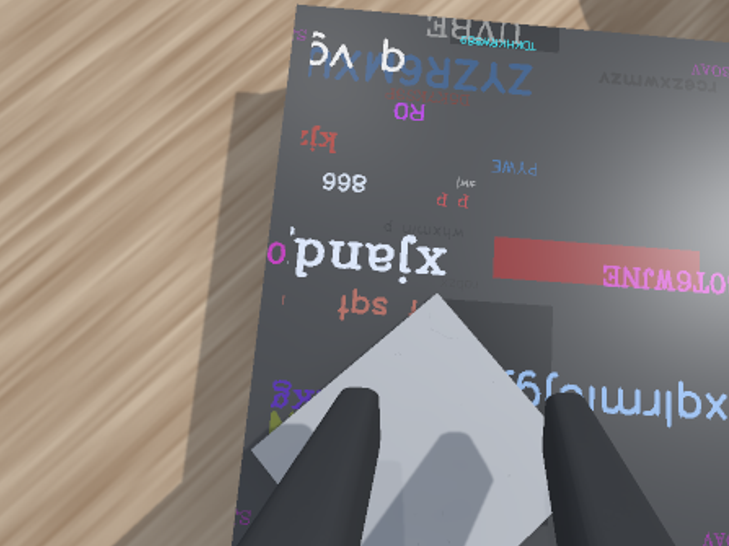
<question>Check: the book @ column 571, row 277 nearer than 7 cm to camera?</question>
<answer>No.</answer>
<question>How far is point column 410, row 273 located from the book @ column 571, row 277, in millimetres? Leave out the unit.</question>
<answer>37</answer>
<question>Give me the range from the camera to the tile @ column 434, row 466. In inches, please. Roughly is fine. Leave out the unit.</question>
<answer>5</answer>
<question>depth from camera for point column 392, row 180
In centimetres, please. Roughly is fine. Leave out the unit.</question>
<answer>15</answer>
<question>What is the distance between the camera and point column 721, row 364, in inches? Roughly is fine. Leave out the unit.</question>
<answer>5</answer>
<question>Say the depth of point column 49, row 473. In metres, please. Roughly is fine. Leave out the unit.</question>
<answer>0.18</answer>
